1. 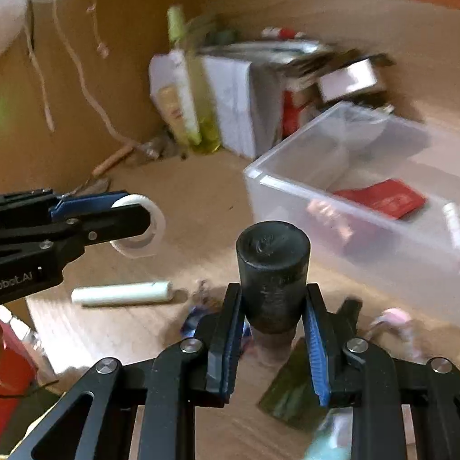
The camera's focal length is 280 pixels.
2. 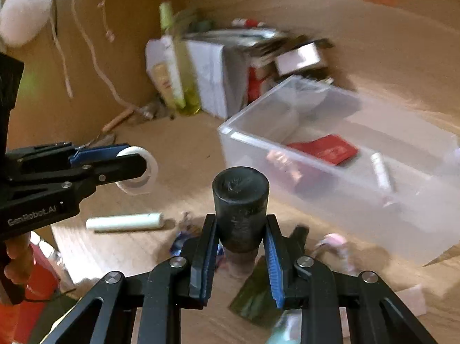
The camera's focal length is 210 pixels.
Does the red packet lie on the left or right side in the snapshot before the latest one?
Right.
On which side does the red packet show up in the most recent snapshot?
Right.
